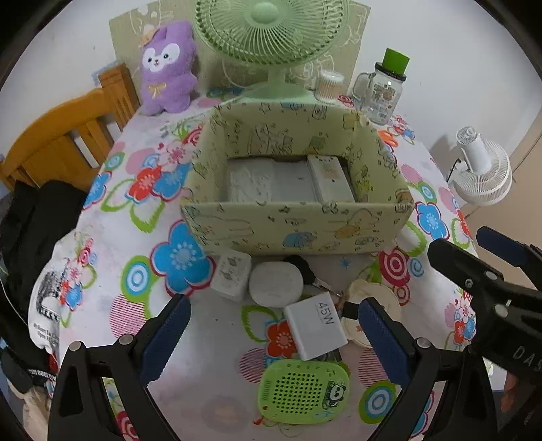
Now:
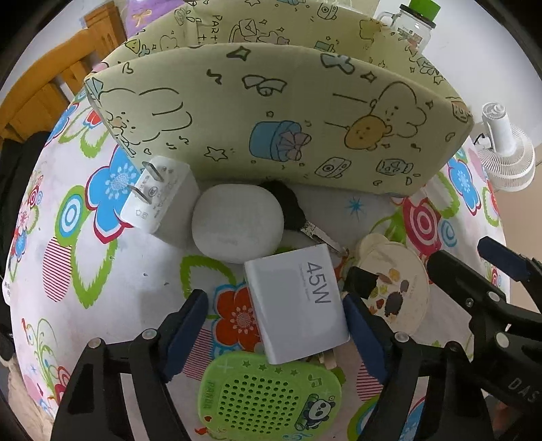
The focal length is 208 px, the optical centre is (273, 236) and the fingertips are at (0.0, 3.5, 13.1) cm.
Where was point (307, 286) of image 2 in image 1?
[320, 316]
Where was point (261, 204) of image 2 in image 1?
[290, 273]
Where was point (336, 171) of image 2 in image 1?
[331, 247]
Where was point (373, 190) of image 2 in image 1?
[355, 252]
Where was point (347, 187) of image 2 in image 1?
[338, 252]
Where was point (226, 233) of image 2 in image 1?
[272, 291]
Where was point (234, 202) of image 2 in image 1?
[274, 273]
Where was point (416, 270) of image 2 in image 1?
[389, 299]
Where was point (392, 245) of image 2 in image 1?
[371, 285]
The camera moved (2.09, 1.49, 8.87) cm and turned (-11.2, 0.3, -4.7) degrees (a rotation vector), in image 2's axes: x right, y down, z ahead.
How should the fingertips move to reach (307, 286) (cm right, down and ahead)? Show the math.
Same point in image 1: (320, 316)
Lens distortion: too large to triangulate
Depth ≈ 10.1 cm
Right of the camera = (x - centre x) * depth / focal length = (307 - 273) * 10.1 / 208 = 1.7 cm
Down from the camera = (y - centre y) * depth / focal length = (286 - 236) * 10.1 / 208 = 2.4 cm
Offset = (right, down, depth) - fingertips = (1.7, 2.4, 10.1) - (0.0, 3.5, 13.1) = (1.7, -1.1, -3.0) cm
Between the fingers? maybe
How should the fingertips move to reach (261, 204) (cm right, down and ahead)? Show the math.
Same point in image 1: (290, 273)
Lens distortion: small
Without the rotation = (290, 273) rotated by (11.2, -0.3, 4.7) degrees = (287, 233)
Shift in y = 233 - 204 = 29 px
Pixels from centre = 233 - 236 = -3 px
Depth = (focal length * move down - pixels from centre * move ahead) / shift = (208 * 1.49 - (-3) * 8.87) / 29 = (309.92 - (-26.61)) / 29 = 336.53 / 29 = 11.6 cm
Right of the camera = (x - centre x) * depth / focal length = (261 - 273) * 11.6 / 208 = -0.7 cm
Down from the camera = (y - centre y) * depth / focal length = (204 - 236) * 11.6 / 208 = -1.8 cm
Offset = (right, down, depth) - fingertips = (-0.7, -1.8, 11.6) - (0.0, 3.5, 13.1) = (-0.7, -5.3, -1.5) cm
Between the fingers? no
